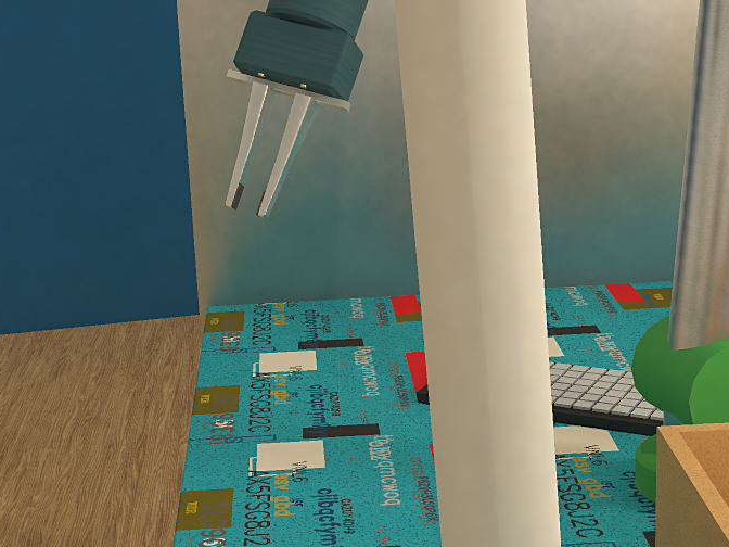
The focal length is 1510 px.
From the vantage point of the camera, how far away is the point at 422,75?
23.81 inches

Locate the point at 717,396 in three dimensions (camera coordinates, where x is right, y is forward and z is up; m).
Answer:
(0.285, 1.227, -0.099)

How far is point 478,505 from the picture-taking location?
648 mm

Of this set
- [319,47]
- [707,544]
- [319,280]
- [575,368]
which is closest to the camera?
[707,544]

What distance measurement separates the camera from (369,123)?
1.832 m

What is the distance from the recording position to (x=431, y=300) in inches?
24.96

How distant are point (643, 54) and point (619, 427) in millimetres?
579

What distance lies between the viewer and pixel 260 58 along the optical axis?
1.095 m

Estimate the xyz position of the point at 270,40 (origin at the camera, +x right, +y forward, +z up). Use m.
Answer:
(-0.068, 1.096, 0.169)

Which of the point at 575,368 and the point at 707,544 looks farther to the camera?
the point at 575,368

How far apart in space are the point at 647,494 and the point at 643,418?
15.8 centimetres

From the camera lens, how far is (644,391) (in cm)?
129.2

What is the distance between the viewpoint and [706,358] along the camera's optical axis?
1.217m

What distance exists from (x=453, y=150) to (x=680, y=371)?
67.6 cm

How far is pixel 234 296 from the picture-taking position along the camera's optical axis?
188.1 cm

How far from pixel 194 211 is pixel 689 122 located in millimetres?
784

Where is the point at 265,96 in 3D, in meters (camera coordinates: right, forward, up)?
(-0.072, 1.101, 0.130)

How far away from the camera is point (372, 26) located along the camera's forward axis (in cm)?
180.1

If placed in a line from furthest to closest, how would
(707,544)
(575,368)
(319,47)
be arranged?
(575,368) → (319,47) → (707,544)

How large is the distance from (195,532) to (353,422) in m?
0.270

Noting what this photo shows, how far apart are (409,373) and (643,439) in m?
0.294
